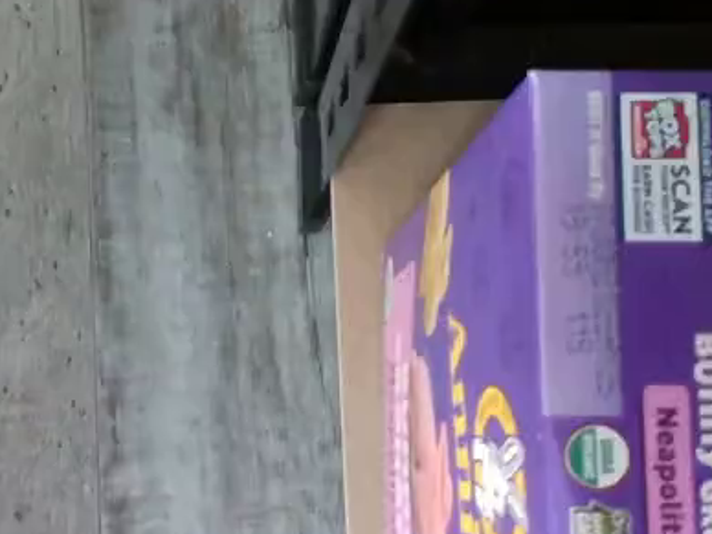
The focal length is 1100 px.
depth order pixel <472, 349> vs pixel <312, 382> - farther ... pixel <312, 382>
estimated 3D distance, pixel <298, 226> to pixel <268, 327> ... 4 cm
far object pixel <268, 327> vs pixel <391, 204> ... pixel <268, 327>
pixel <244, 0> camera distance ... 47 cm
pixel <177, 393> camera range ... 44 cm
